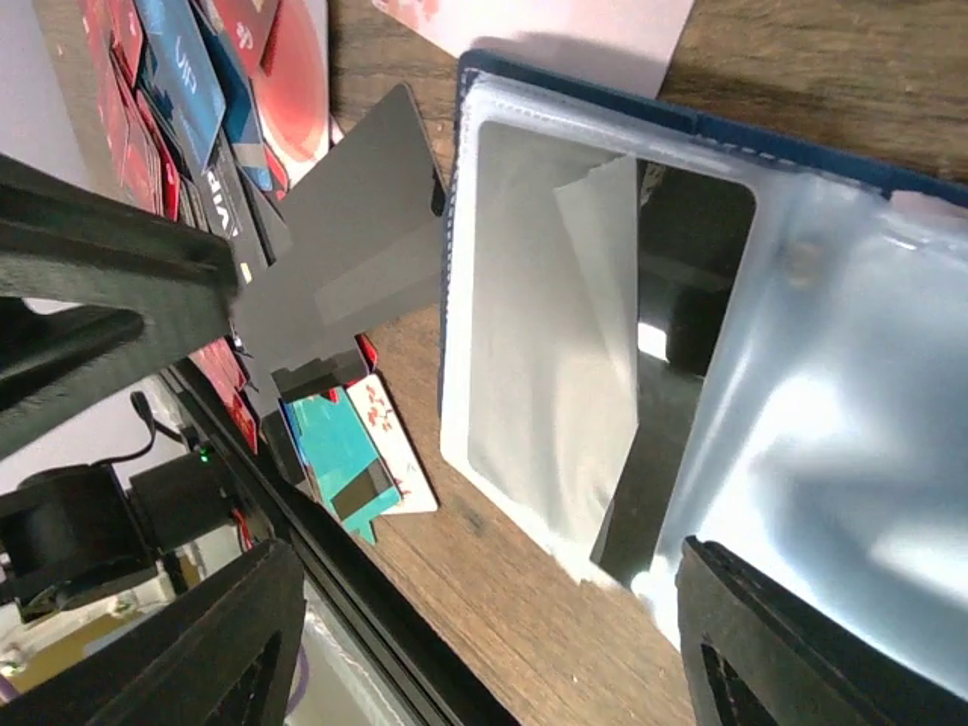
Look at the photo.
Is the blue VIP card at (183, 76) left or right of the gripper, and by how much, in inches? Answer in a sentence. Measured sideways from the fingers, the position of the blue VIP card at (183, 76) is 4.9 in left.
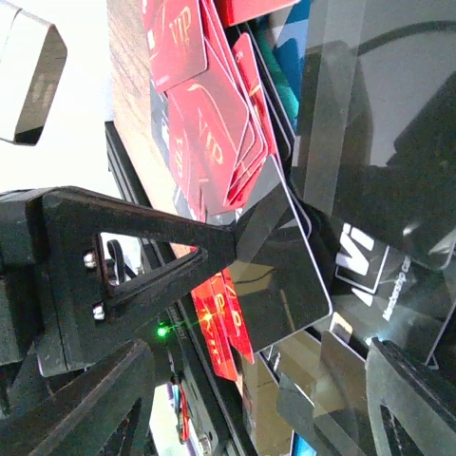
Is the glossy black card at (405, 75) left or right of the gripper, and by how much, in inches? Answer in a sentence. Measured sideways from the fingers, the position of the glossy black card at (405, 75) is 1.2 in right.
